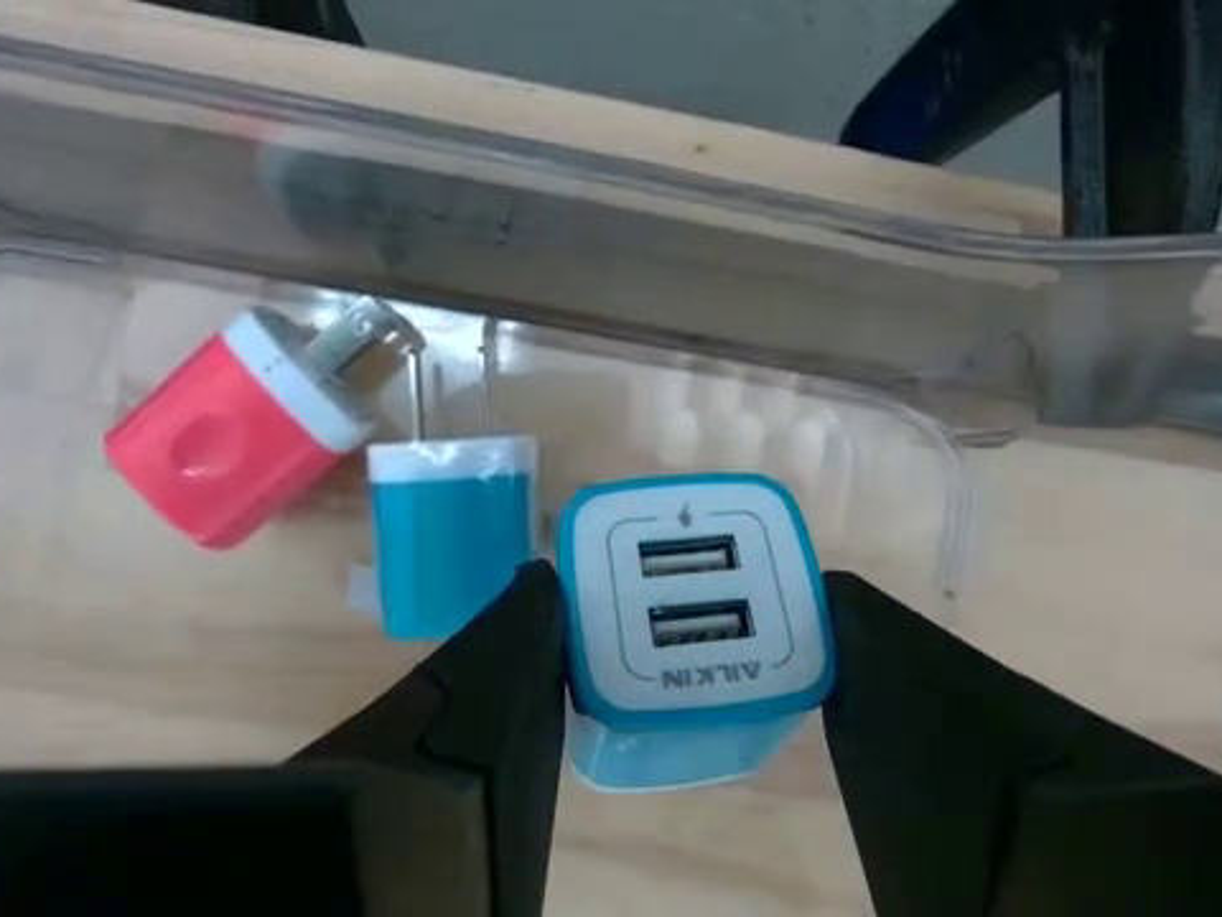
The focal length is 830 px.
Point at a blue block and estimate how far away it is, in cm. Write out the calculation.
Position in the image: (444, 528)
Opposite edges: (373, 542), (533, 535)
Size in pixels = √((533 − 373)² + (542 − 535)²) = 160 px
Real size ≈ 2.8 cm
Depth = focal length × real size / size in pixels = 830 × 2.8 / 160 = 14.5 cm
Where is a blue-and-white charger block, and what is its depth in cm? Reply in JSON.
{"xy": [696, 627], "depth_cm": 9.7}
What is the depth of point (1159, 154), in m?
0.140
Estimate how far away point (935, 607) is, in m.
0.183
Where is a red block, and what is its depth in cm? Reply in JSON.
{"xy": [217, 449], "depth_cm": 14.0}
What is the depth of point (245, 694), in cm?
17.3
